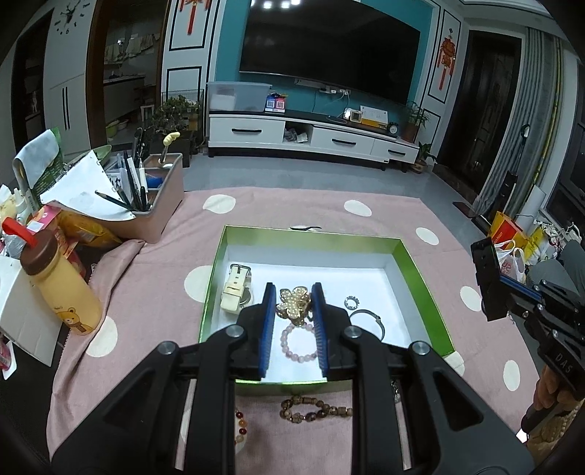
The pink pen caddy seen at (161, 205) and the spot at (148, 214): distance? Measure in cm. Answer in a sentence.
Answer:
The pink pen caddy seen at (161, 205) and the spot at (148, 214) sit about 4.7 centimeters from each other.
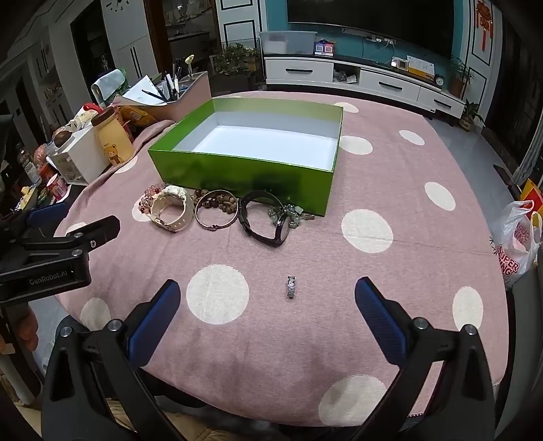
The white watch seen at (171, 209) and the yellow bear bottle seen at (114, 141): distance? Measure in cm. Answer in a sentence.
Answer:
The white watch seen at (171, 209) and the yellow bear bottle seen at (114, 141) sit about 26.3 centimeters from each other.
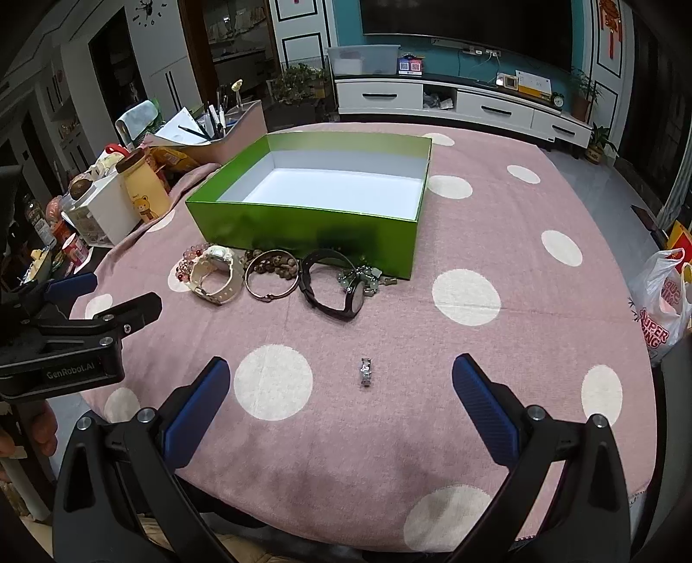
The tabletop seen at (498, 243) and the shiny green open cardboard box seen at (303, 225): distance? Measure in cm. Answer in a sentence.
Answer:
The tabletop seen at (498, 243) and the shiny green open cardboard box seen at (303, 225) sit about 23.0 centimeters from each other.
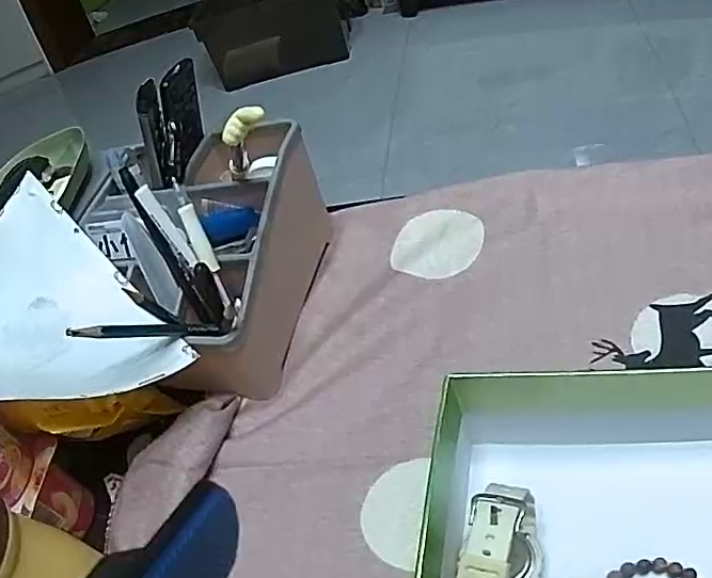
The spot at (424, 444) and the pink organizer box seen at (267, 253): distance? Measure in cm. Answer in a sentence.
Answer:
The spot at (424, 444) and the pink organizer box seen at (267, 253) sit about 15.5 centimeters from each other.
